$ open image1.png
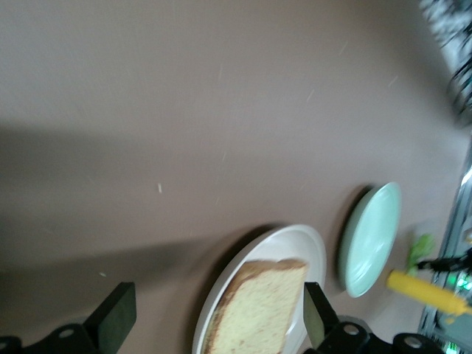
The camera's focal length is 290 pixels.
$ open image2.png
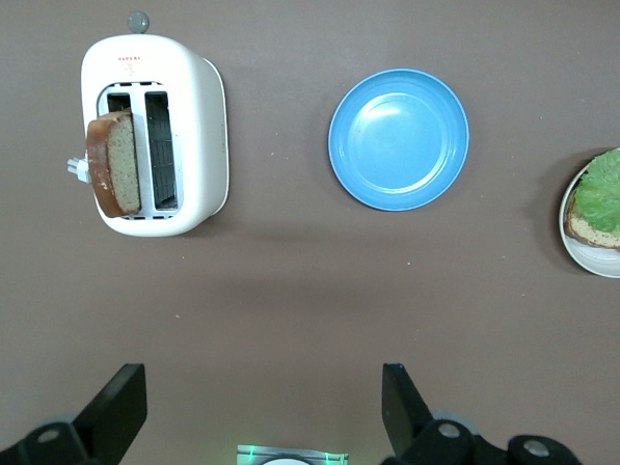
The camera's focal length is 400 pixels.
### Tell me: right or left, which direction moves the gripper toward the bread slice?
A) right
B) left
B

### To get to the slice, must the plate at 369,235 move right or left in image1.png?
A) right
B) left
B

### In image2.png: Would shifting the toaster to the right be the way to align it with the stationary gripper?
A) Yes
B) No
A

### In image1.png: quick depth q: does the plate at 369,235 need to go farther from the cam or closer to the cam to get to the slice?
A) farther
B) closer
B

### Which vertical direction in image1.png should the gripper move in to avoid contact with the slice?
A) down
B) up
B

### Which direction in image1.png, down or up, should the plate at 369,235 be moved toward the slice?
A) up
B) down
B

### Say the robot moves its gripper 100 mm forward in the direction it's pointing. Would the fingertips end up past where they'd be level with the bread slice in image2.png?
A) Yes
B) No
B

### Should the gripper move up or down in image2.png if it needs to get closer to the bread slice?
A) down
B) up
B

